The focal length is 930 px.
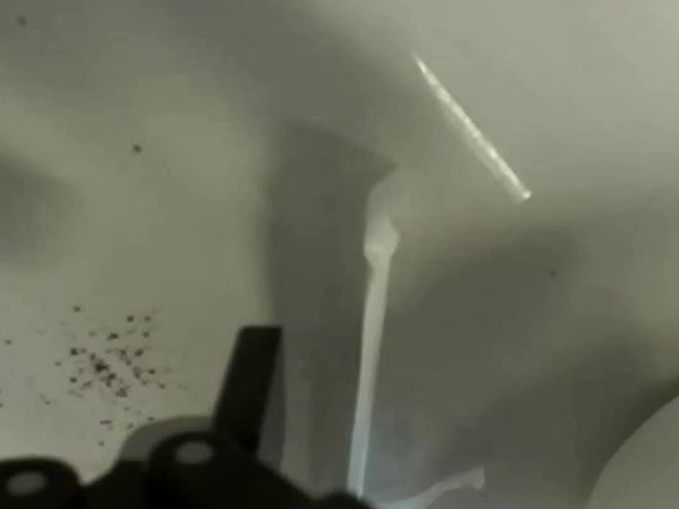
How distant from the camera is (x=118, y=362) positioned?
19.4cm

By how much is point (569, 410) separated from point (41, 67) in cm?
15.2

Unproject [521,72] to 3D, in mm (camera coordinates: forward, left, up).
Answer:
(167, -33, 33)

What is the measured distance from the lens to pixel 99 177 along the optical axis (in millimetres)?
164

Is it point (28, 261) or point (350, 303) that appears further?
point (350, 303)

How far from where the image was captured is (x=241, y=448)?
115mm

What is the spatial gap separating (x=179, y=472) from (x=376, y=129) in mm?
81

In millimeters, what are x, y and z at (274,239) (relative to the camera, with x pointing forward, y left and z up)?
(181, 13, 3)

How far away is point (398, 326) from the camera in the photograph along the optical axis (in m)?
0.203

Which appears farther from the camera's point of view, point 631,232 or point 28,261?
point 631,232

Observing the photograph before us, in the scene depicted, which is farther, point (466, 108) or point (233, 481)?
point (466, 108)

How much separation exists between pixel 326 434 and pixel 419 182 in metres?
0.074

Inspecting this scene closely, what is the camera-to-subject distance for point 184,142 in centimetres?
16.3

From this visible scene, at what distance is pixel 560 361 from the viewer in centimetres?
22.1

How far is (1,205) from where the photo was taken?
0.165m

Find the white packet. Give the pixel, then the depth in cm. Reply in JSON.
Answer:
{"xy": [370, 345], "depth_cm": 20.4}

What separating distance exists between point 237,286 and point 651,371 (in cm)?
11.0

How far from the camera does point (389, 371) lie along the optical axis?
0.696 feet
